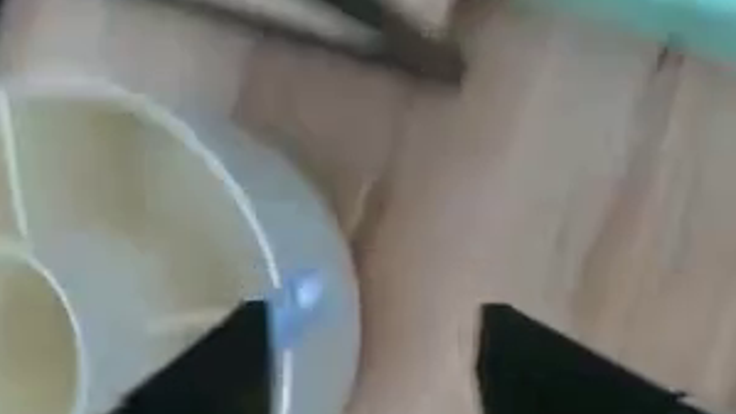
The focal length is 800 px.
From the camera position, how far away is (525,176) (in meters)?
0.289

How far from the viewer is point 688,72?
275 millimetres

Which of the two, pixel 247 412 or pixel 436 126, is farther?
pixel 436 126

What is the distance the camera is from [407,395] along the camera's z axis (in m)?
0.297

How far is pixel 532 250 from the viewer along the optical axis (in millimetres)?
287

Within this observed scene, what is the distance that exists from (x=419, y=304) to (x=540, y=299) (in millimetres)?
43

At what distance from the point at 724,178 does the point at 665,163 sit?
0.019m

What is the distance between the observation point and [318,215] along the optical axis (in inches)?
11.19

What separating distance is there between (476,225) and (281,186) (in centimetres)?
7.3

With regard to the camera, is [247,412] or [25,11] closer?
[247,412]

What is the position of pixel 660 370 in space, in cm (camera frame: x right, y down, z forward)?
(9.7, 5.5, 27.3)

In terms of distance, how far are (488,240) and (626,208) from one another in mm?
48

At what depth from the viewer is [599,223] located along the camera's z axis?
281 millimetres

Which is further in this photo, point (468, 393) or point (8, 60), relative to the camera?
point (8, 60)

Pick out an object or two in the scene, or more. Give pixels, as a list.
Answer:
- container (82, 289)

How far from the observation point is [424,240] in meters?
0.297

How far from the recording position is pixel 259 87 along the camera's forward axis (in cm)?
31.6

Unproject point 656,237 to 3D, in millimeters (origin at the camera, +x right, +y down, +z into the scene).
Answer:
(96, 10, 276)
